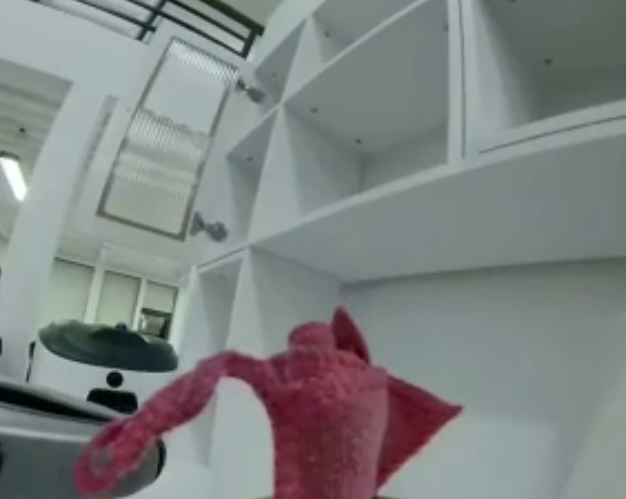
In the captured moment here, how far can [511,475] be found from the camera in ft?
1.05

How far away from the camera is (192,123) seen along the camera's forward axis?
2.773 feet

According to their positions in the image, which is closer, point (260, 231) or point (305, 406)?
point (305, 406)

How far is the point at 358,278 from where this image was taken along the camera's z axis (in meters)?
0.65

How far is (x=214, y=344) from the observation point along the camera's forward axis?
756 millimetres

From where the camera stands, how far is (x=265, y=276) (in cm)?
58.2

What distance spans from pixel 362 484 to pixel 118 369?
1104 mm

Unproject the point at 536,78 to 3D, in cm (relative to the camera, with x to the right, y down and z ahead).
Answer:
(32.5, -27.7, 44.4)

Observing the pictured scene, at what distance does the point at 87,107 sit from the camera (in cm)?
170.1

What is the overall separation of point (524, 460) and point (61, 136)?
7.388 ft

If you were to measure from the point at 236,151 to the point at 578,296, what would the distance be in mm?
788

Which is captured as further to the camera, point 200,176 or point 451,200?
point 200,176

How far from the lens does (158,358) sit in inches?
40.81

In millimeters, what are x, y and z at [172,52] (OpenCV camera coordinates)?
(-368, -532, 843)

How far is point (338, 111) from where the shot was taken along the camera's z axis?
0.67 metres

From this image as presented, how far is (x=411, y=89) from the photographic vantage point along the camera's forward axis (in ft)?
1.88

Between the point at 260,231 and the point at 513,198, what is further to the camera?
the point at 260,231

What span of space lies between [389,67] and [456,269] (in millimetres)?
349

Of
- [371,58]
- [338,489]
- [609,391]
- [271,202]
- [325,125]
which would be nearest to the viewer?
[338,489]

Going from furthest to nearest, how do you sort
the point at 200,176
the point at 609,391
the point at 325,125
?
1. the point at 200,176
2. the point at 325,125
3. the point at 609,391

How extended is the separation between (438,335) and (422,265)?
0.377 ft

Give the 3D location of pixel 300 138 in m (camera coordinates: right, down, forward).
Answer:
(-0.025, -0.222, 0.683)

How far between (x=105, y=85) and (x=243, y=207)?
1577 millimetres
